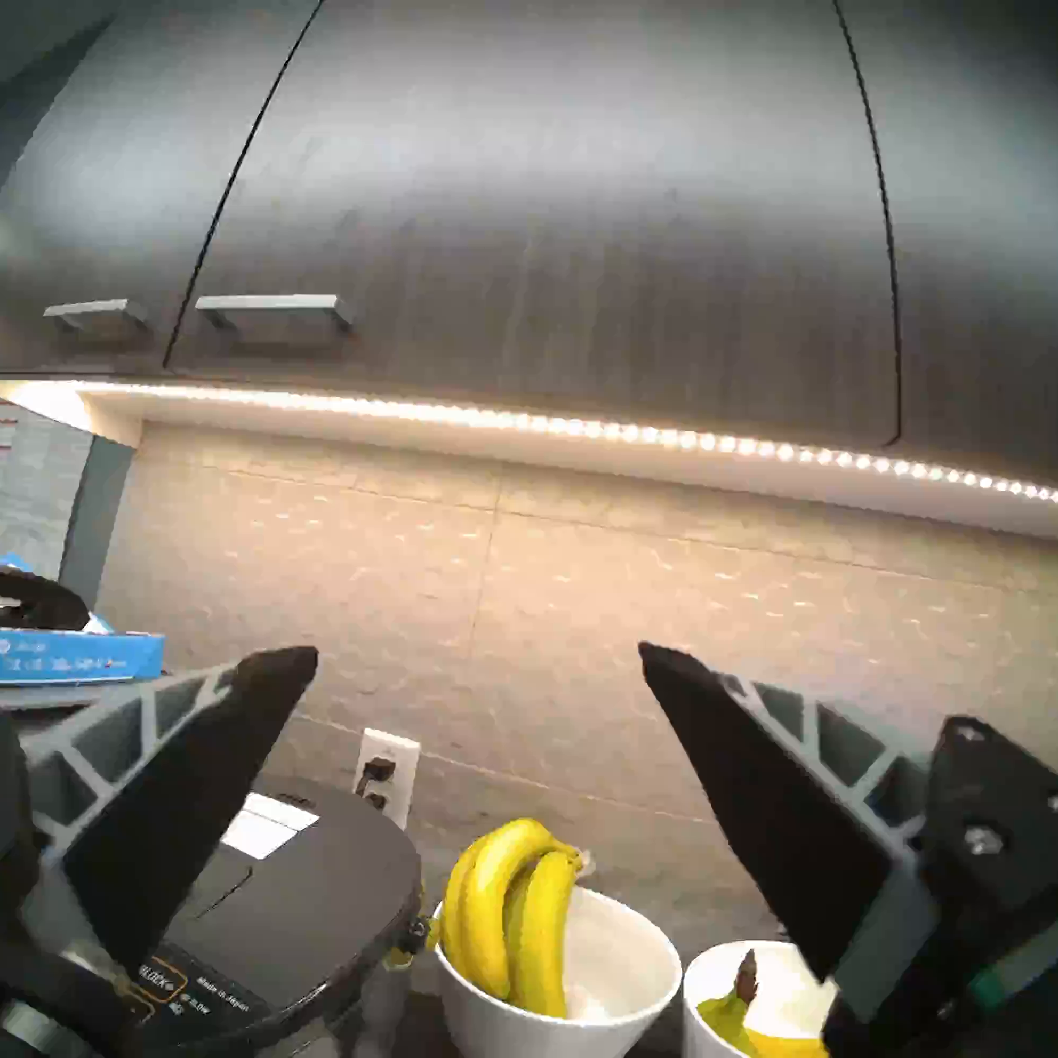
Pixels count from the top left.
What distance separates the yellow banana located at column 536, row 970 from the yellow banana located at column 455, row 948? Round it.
3 in
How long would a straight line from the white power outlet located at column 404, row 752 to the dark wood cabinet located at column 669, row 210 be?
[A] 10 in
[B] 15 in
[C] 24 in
[C]
